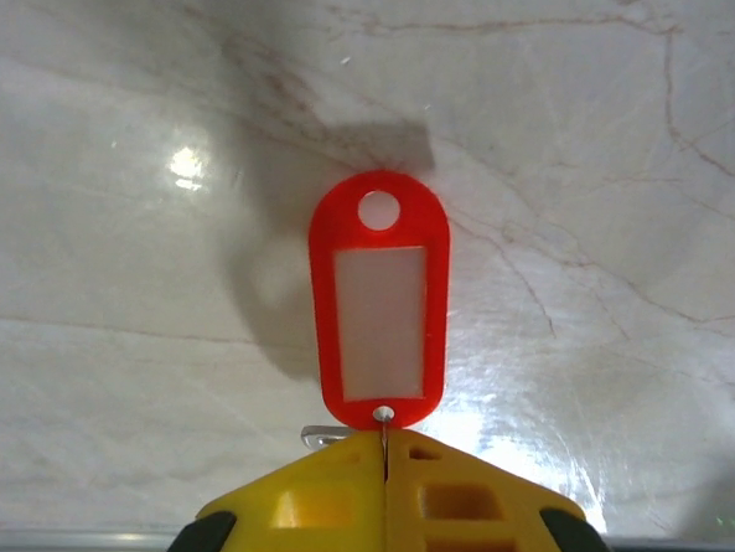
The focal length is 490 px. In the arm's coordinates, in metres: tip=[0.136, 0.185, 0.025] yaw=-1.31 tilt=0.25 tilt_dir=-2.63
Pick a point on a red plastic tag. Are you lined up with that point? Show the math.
Red plastic tag: at (378, 235)
Spot straight below the gripper: (381, 416)
Offset right in the picture ≈ 0.001 m
Offset up in the picture ≈ 0.042 m
Picture right, in the arm's axes = (cos(yaw), sin(yaw)) = (cos(-1.31), sin(-1.31)) = (0.258, -0.966)
Picture up, in the arm's axes = (-sin(yaw), cos(yaw)) = (0.966, 0.258)
Move = offset right × picture right + offset up × picture up = 0.001 × (0.258, -0.966) + 0.042 × (0.966, 0.258) = (0.041, 0.010) m
Target = tip + move = (0.136, 0.185) + (0.041, 0.010) = (0.177, 0.195) m
Distance to move = √(0.041² + 0.010²) = 0.042 m
Lined up (within 0.02 m)? 0.042 ≥ 0.02, so no
